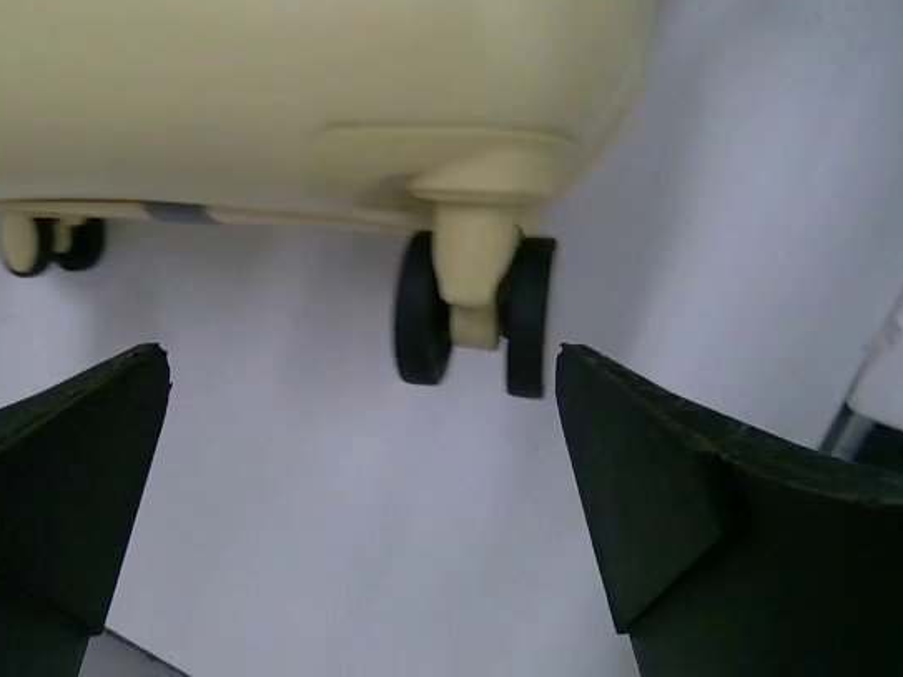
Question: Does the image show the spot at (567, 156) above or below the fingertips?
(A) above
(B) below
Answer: (A)

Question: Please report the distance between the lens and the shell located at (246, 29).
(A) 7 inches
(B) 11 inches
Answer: (A)

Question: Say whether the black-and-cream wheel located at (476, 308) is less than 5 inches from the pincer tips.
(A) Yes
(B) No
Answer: (A)

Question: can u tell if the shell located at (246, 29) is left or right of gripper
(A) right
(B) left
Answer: (B)

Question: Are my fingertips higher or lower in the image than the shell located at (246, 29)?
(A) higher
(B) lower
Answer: (B)

